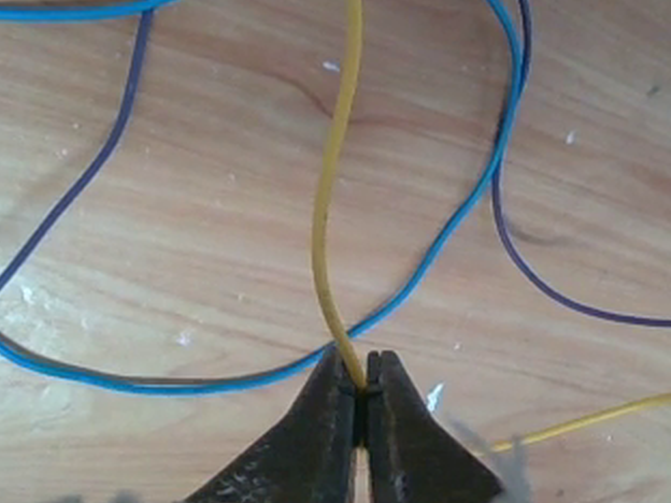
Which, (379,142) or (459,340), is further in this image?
(459,340)

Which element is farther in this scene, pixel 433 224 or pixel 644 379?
pixel 644 379

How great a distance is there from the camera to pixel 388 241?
207mm

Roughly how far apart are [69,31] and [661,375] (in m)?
0.207

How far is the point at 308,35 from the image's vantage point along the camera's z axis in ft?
0.582

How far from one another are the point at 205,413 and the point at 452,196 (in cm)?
8.2

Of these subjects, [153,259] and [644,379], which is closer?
[153,259]

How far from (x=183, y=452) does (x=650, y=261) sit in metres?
0.143

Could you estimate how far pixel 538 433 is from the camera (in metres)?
0.258

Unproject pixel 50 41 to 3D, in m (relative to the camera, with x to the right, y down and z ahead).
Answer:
(-0.054, -0.039, 0.160)

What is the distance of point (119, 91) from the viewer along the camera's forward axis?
168 millimetres

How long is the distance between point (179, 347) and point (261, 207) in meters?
0.039

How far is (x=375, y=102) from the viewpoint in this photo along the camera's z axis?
0.189 meters

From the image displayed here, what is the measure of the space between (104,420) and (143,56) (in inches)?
3.42

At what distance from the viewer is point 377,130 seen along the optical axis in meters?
0.193

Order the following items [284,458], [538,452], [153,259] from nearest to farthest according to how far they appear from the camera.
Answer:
[284,458] < [153,259] < [538,452]

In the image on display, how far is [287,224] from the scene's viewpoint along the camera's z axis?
7.67 inches

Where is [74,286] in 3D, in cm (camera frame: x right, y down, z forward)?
(-5.6, 0.8, 18.3)

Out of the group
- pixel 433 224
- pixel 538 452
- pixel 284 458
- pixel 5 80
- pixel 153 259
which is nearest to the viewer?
pixel 284 458

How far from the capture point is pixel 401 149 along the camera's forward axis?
0.647 ft

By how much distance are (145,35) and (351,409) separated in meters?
0.087

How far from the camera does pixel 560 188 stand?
21.9cm

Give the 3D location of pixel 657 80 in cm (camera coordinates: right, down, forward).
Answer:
(8.4, -4.5, 21.5)
